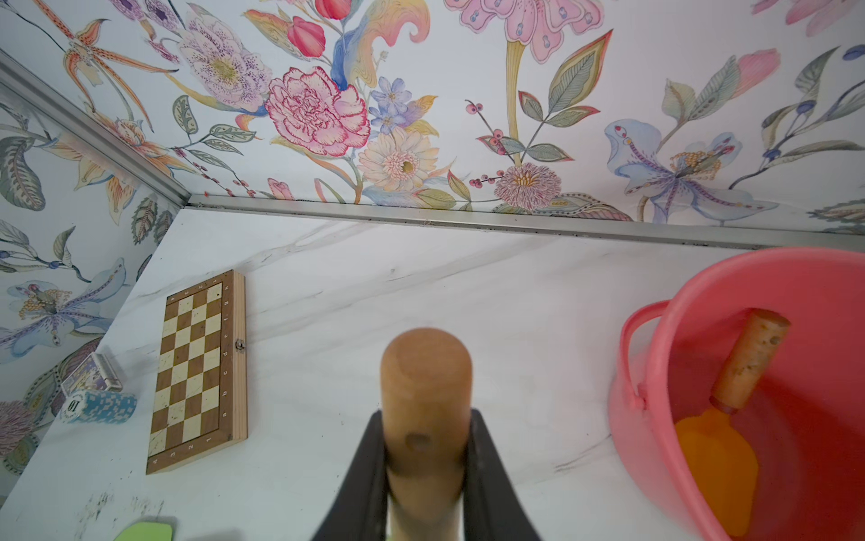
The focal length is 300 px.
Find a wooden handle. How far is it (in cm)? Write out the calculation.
Location: (425, 359)
Edge pixels: (384, 434), (468, 434)
Size in the image = 468 − 384 = 84 px
Real size ≈ 2.1 cm
Distance from the camera = focal length × real size ÷ size in the image = 300 × 2.1 ÷ 84 = 7.5 cm
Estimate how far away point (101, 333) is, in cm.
56.9
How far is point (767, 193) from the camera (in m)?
0.362
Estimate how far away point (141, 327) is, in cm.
52.0
